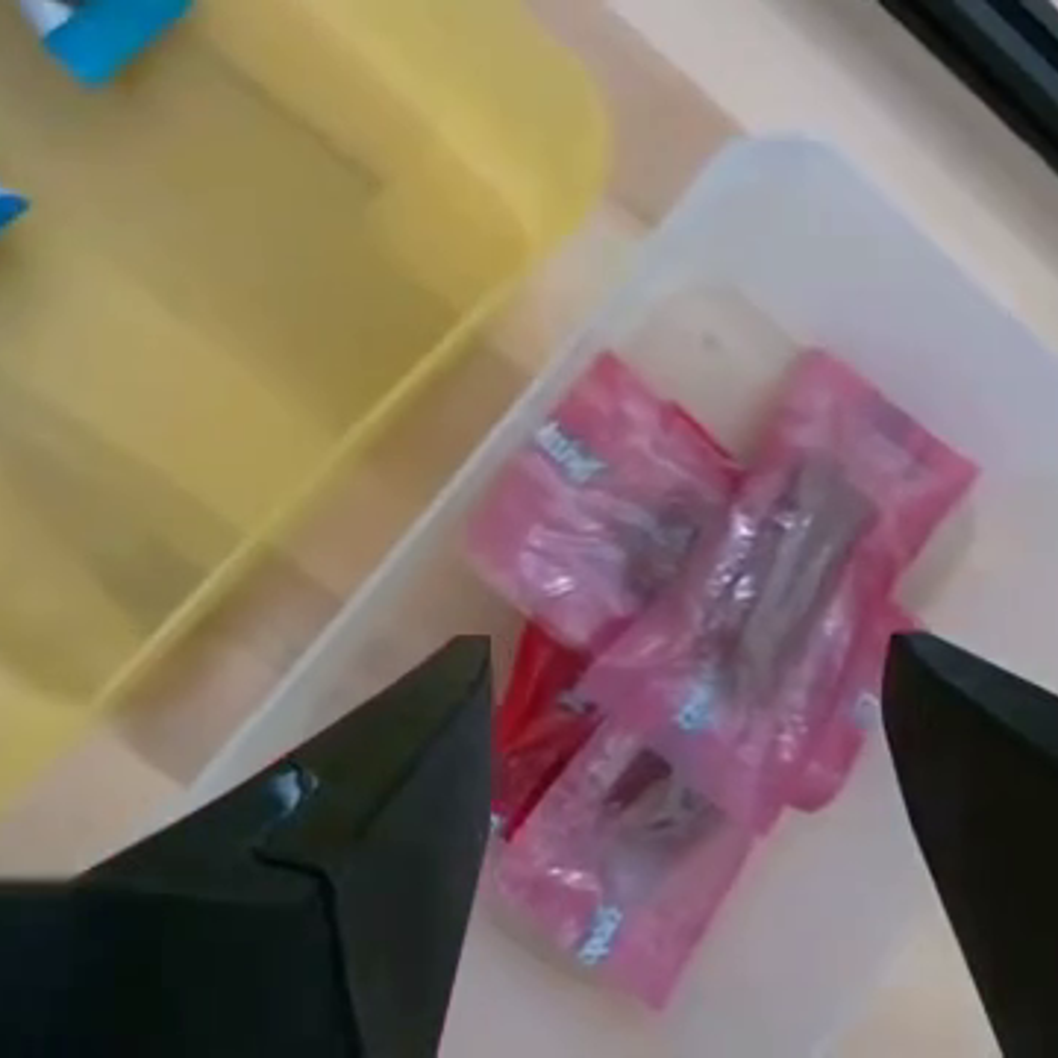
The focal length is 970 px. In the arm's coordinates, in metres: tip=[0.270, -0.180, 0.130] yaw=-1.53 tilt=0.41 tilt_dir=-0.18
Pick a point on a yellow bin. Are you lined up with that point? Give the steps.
Yellow bin: pixel (7, 456)
Where the gripper would land: (623, 623)
Offset right in the picture ≈ -0.145 m
Offset up in the picture ≈ 0.038 m
Picture right, in the arm's axes = (cos(yaw), sin(yaw)) = (cos(-1.53), sin(-1.53)) = (0.041, -0.999)
Picture up, in the arm's axes = (-sin(yaw), cos(yaw)) = (0.999, 0.041)
Move = offset right · picture right + offset up · picture up = -0.145 · (0.041, -0.999) + 0.038 · (0.999, 0.041) = (0.032, 0.146) m
Target = tip + move = (0.270, -0.180) + (0.032, 0.146) = (0.302, -0.034) m
Distance to move = √(0.032² + 0.146²) = 0.149 m
Lined up (within 0.02 m)? 0.149 ≥ 0.02, so no
